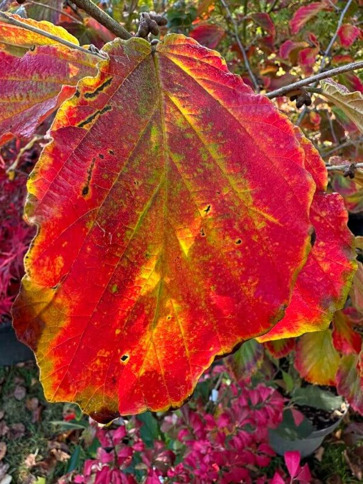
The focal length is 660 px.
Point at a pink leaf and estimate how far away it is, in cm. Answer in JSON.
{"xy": [292, 462], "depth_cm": 114.1}
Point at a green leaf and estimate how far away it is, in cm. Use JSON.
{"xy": [317, 398], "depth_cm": 154.4}
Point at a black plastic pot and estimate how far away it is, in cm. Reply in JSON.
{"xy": [301, 443], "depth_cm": 152.3}
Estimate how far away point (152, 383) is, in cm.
72.7
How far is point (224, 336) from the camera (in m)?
0.719
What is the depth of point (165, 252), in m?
0.721
